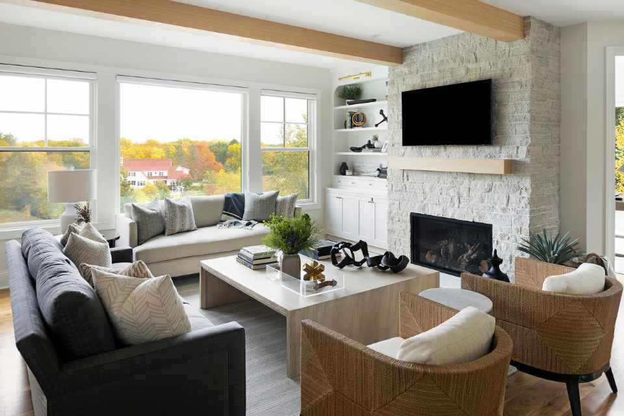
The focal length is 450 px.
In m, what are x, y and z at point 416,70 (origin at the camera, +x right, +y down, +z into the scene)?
(1.16, -1.52, 5.00)

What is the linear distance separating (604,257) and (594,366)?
229 centimetres

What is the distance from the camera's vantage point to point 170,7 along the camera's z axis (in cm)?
357

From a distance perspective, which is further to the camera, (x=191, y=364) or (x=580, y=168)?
(x=580, y=168)

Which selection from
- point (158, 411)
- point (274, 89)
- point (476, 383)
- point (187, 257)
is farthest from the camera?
point (274, 89)

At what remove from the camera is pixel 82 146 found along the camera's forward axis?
484cm

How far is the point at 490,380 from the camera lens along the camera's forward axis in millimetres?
1490

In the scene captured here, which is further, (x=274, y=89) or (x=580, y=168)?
(x=274, y=89)

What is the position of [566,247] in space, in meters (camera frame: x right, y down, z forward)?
(2.20, 0.34, 3.91)

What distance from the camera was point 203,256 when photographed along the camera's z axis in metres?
4.67

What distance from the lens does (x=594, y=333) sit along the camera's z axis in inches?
84.9

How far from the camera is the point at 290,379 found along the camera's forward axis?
2.61 m

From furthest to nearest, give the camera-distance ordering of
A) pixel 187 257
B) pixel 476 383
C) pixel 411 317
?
pixel 187 257
pixel 411 317
pixel 476 383

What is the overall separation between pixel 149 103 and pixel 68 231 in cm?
263

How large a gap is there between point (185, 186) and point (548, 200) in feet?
13.2

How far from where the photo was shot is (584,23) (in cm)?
409

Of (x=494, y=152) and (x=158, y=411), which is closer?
(x=158, y=411)

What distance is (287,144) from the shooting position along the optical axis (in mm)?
6465

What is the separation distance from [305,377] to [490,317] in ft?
2.57

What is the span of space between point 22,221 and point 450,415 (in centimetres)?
462

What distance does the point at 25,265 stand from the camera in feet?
7.92

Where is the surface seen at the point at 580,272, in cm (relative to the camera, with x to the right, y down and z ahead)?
(136, 32, 229)

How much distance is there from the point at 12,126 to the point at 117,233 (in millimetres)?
1442
